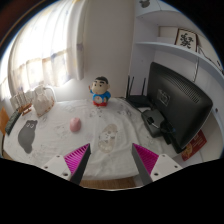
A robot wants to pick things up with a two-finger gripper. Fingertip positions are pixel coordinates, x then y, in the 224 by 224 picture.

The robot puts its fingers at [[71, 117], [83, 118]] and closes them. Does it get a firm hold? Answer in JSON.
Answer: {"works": false, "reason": "misses"}

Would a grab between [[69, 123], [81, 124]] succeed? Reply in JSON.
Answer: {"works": true}

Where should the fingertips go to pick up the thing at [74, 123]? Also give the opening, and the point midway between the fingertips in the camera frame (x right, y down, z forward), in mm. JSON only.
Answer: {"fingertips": [[68, 125], [81, 125]], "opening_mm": 85, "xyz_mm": [-227, 85, 501]}

